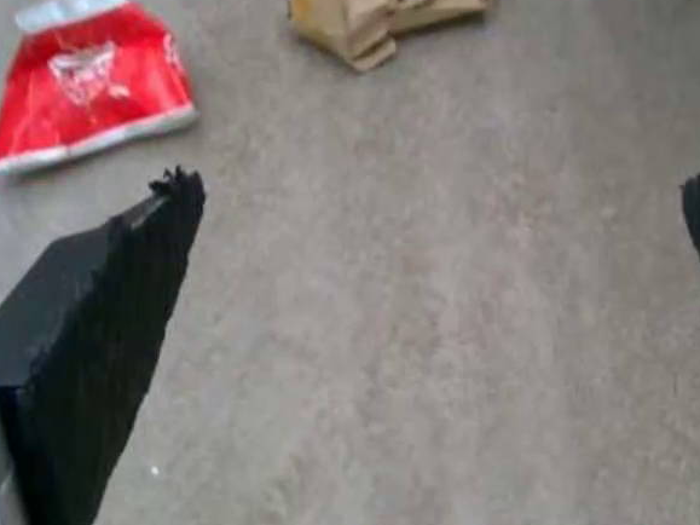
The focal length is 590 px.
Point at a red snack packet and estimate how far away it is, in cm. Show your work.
Pixel: (91, 76)
Endpoints: (1, 95), (174, 44)
Size in the image = sqrt((174 - 1)^2 + (95 - 44)^2) = 180 px
Physical size: about 14.2 cm
Distance from the camera = focal length * physical size / size in the image = 590 * 14.2 / 180 = 46.5 cm
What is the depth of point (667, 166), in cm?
41.6
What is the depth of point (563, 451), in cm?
33.1
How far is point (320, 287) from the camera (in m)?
0.396
